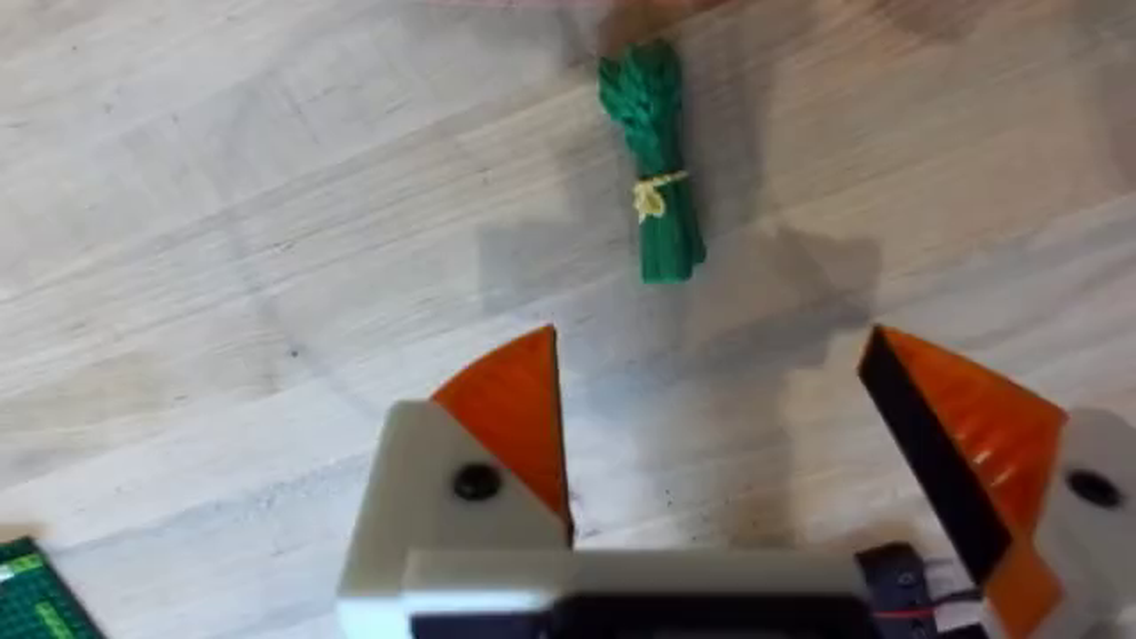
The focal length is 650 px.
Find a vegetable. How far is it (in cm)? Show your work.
Position in the image: (655, 164)
Endpoints: (635, 44), (666, 282)
Span in pixels = sqrt((666 - 635)^2 + (282 - 44)^2) = 240 px
Physical span ≈ 9.7 cm
Distance from the camera = focal length * physical span / span in pixels = 650 * 9.7 / 240 = 26.3 cm
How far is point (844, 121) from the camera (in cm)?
28.0
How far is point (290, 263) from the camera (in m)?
0.309
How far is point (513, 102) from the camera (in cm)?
28.2
